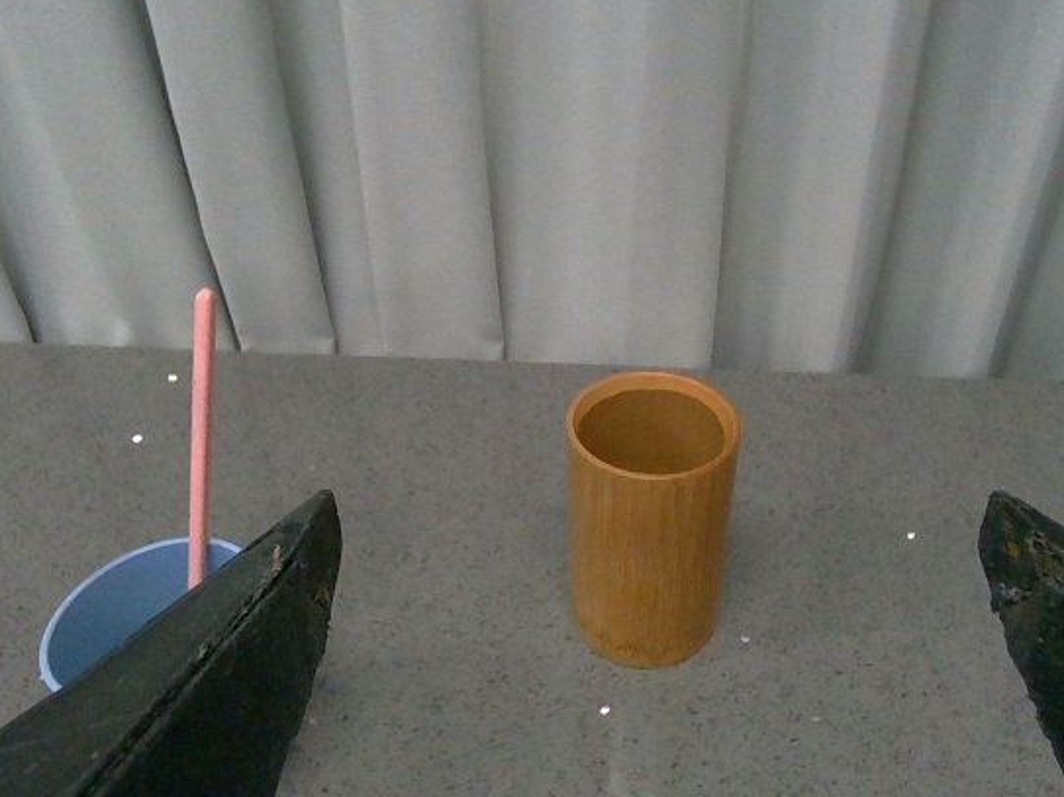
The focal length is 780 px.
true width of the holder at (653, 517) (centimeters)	7.4
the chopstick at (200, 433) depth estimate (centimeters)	27.7
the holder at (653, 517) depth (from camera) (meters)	0.341
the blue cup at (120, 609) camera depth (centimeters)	32.2
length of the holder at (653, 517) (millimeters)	151
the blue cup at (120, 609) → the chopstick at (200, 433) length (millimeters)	107
